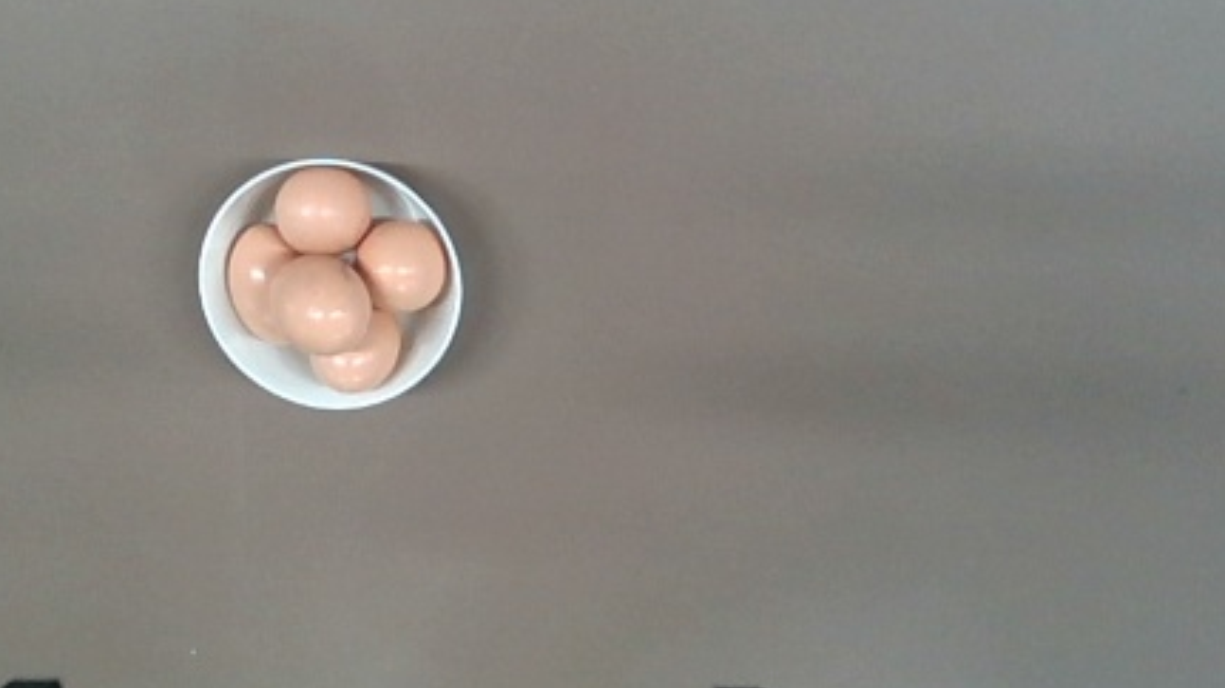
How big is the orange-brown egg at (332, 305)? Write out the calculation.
Real size ≈ 4.5 cm
Edge pixels: (271, 305), (370, 305)
Apparent size = 370 - 271 = 99 px
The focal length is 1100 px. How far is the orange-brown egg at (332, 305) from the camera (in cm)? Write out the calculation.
Distance from the camera = focal length × real size / apparent size = 1100 × 4.5 / 99 = 50.0 cm
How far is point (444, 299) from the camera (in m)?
0.509
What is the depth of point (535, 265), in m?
0.536
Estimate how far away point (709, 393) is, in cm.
55.5
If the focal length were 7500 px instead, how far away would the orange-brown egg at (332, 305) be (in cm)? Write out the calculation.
Distance from the camera = focal length × real size / apparent size = 7500 × 4.5 / 99 = 340.9 cm
